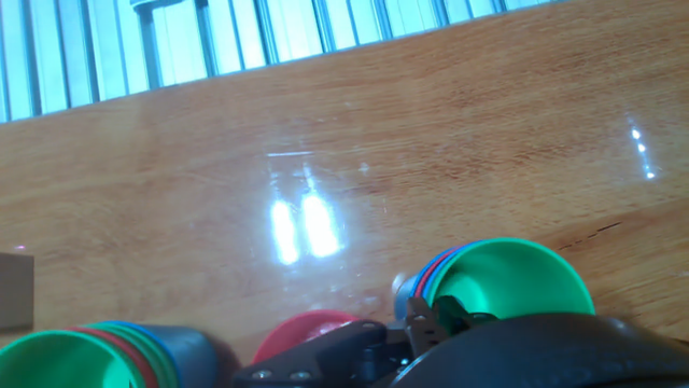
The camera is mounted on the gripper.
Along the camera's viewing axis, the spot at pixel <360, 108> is 14 inches out.
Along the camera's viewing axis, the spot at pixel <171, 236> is 14 inches out.
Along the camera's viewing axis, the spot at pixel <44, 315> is 14 inches out.
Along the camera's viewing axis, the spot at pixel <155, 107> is 15 inches out.
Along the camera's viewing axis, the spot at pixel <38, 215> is 14 inches out.
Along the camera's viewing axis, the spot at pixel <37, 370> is 9 inches out.
